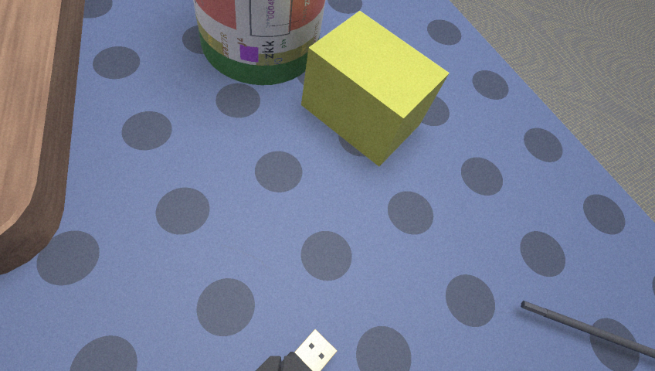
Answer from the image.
1. I need the actual distance from the spot at 247,325 to the block @ 369,86, not the on-screen one. Reply in plain English.
From the spot at 247,325 to the block @ 369,86 it is 0.113 m.
2. distance camera the block @ 369,86
Reply in plain English.
From where the picture was taken, the block @ 369,86 is about 0.178 m away.
3. Given the spot at 589,57 and the spot at 470,284, return the one closer to the camera. Reply in plain English.
Checking the spot at 589,57 against the spot at 470,284, the one with less depth is the spot at 470,284.
4. Estimate the distance from the camera to the spot at 96,52. Reply in plain English.
From the lens, the spot at 96,52 is about 0.216 m away.
5. Please report the distance between the lens and the spot at 247,325. Reply in plain English.
The camera sees the spot at 247,325 at a depth of 0.164 m.
6. Distance, the spot at 478,54 to the spot at 96,52? Reply in plain English.
The distance of the spot at 478,54 from the spot at 96,52 is about 0.223 m.
7. The spot at 36,32 further away than the spot at 527,310?
Yep
